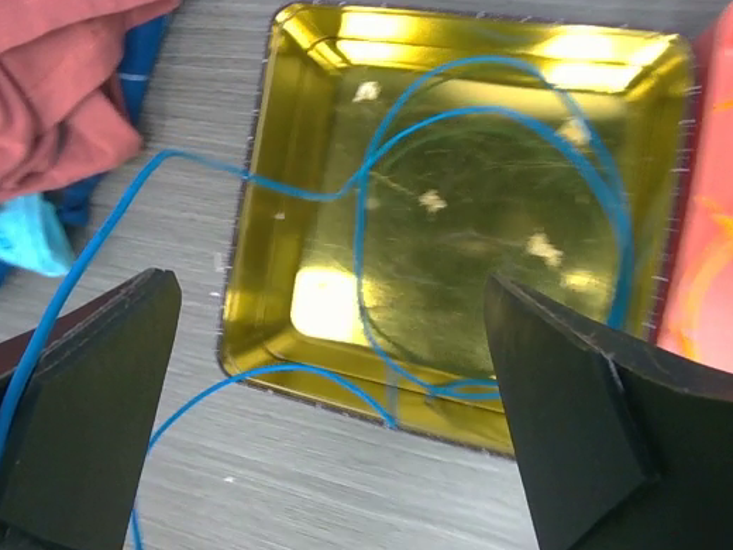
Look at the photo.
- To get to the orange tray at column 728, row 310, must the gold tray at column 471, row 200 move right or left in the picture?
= right
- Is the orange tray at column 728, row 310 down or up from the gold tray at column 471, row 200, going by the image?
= down
